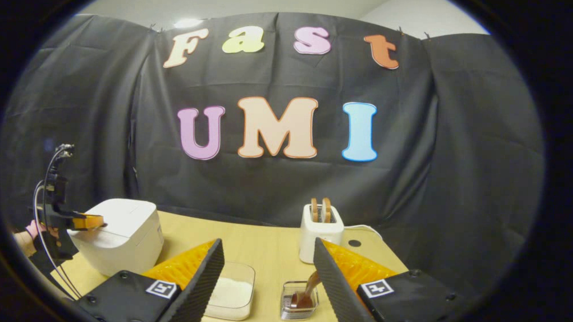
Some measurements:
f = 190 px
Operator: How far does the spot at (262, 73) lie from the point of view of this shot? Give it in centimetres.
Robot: 70.2 cm
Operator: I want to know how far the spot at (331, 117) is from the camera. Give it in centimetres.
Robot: 69.8 cm
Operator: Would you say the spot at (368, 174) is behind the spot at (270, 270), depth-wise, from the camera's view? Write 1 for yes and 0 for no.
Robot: 1
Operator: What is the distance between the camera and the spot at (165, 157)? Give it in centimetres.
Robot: 74.0 cm
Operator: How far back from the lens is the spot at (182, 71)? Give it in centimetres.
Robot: 68.5 cm
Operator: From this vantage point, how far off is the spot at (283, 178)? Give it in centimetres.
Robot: 72.6 cm
